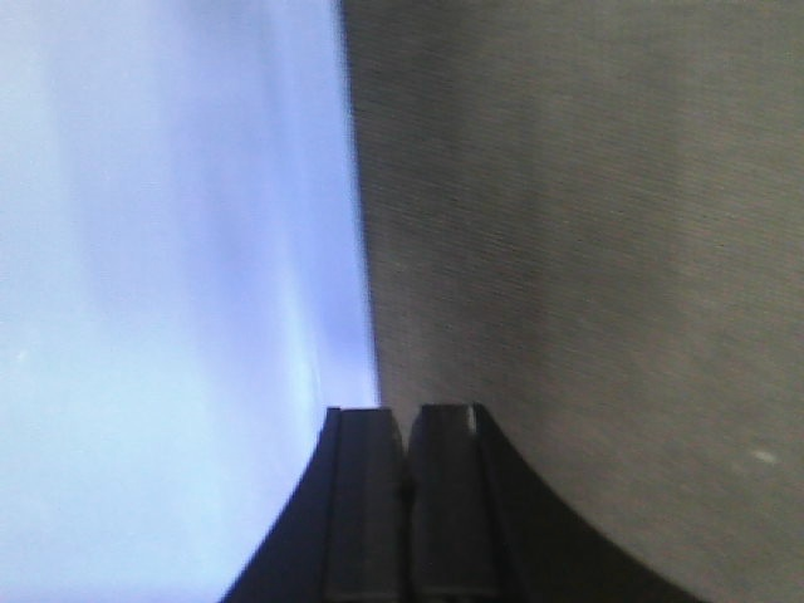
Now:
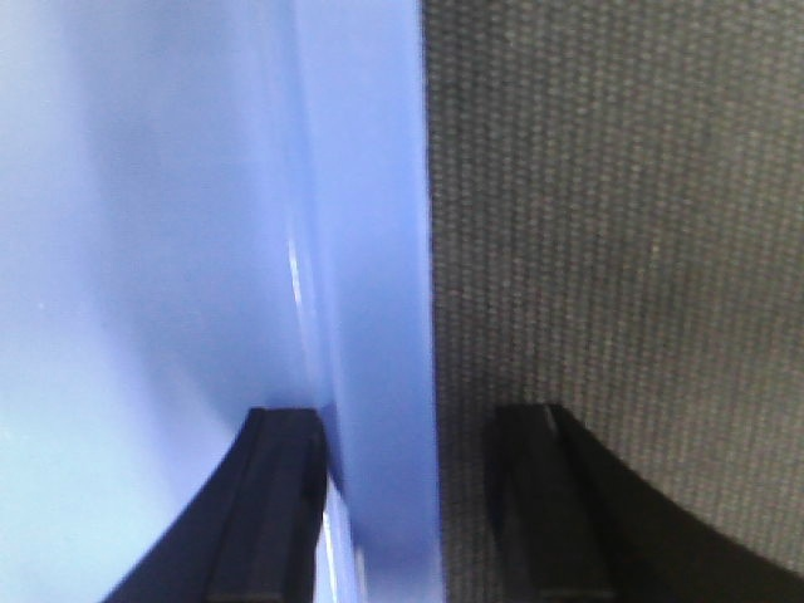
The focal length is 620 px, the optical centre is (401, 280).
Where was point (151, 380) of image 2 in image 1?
[198, 263]
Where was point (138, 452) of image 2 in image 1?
[187, 318]
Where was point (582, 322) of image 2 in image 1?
[475, 226]
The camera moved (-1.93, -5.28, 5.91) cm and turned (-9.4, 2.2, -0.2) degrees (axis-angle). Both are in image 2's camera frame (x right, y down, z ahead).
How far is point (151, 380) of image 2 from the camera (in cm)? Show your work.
In image 1: (198, 263)
Lens distortion: small
With the camera's turn undone = (198, 263) rotated by (9.4, -2.2, 0.2) degrees = (167, 158)
Parallax in y = 158 - 380 = -222 px
Pixels from centre = 158 - 280 = -122 px
Depth = (focal length * move down - pixels from centre * move ahead) / parallax = (620 * (-5.28) - (-122) * 5.91) / (-222) = (-3273.6 - (-721.02)) / (-222) = -2552.58 / (-222) = 11.5 cm
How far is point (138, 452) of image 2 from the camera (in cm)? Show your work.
In image 1: (187, 318)
Lens distortion: small
With the camera's turn undone = (187, 318) rotated by (9.4, -2.2, 0.2) degrees = (159, 215)
Parallax in y = 215 - 452 = -237 px
Pixels from centre = 215 - 280 = -65 px
Depth = (focal length * move down - pixels from centre * move ahead) / parallax = (620 * (-5.28) - (-65) * 5.91) / (-237) = (-3273.6 - (-384.15)) / (-237) = -2889.45 / (-237) = 12.2 cm
